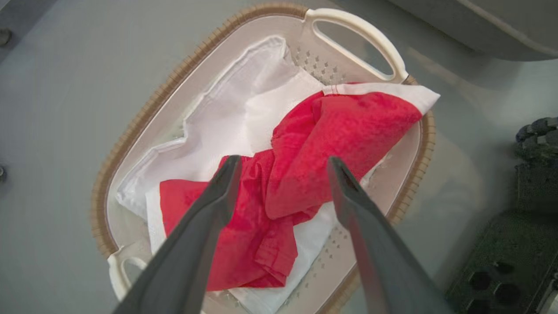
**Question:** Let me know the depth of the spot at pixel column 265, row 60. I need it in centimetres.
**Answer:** 26

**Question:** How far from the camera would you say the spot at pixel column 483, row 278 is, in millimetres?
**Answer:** 236

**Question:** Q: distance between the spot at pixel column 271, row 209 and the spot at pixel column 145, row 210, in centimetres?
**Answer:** 13

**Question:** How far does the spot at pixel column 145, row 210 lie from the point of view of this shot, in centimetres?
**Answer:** 21

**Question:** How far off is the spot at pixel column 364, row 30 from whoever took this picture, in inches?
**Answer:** 7

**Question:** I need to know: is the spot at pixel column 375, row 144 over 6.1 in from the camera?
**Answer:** yes

